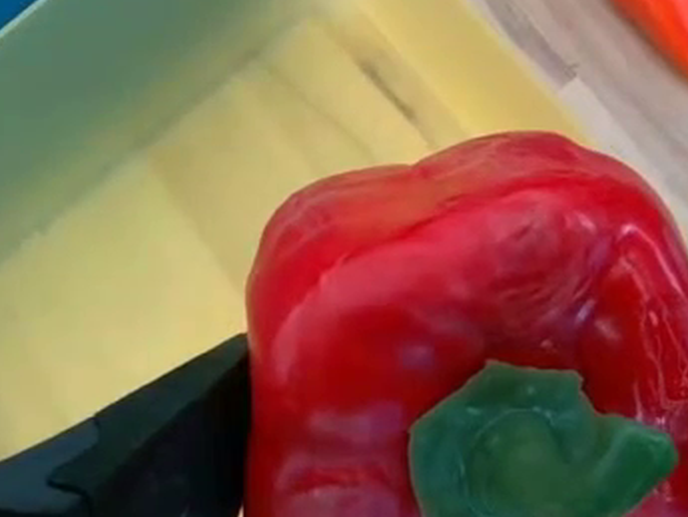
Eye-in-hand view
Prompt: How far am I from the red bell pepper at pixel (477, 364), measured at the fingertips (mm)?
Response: 31

